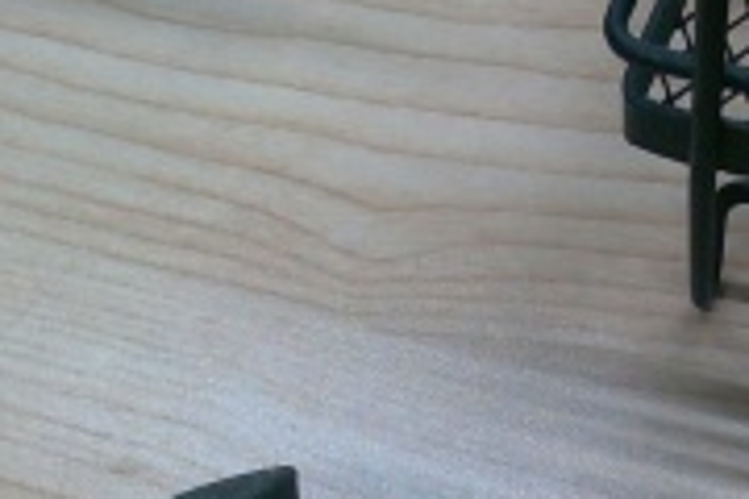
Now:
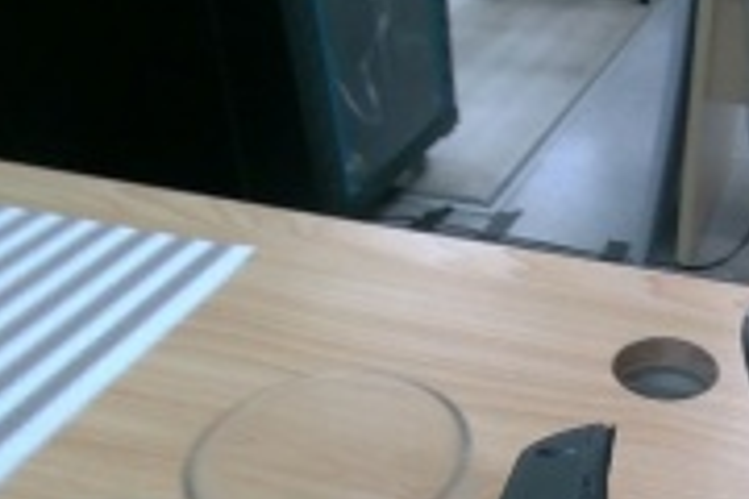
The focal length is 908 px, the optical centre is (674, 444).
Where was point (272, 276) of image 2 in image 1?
out of view
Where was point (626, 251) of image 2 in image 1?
out of view
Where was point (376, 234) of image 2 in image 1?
out of view
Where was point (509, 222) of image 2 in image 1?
out of view
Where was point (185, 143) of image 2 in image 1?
out of view
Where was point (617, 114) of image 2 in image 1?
out of view
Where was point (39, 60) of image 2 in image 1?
out of view
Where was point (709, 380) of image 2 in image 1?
out of view
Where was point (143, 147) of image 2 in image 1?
out of view
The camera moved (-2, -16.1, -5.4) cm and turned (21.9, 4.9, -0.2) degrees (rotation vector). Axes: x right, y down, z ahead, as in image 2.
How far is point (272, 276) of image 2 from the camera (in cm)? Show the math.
Same point in image 1: out of view, so can't triangulate
Estimated depth ~ 46.0 cm
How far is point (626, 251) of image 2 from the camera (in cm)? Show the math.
Same point in image 1: out of view, so can't triangulate
Estimated depth ~ 180.6 cm
